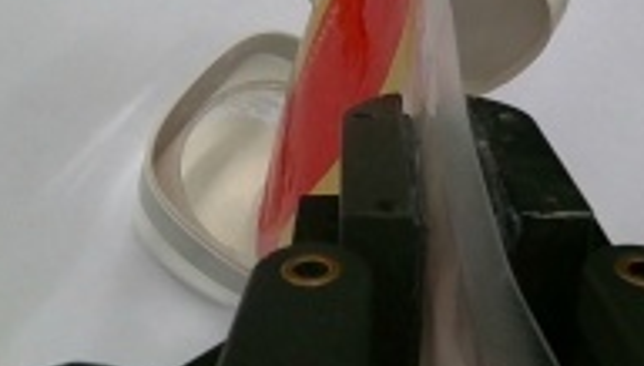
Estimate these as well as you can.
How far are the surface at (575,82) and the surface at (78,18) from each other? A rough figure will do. ~0.25m
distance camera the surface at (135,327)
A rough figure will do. ~0.30m
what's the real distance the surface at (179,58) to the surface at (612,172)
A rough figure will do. ~0.23m
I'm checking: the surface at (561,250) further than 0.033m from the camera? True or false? true
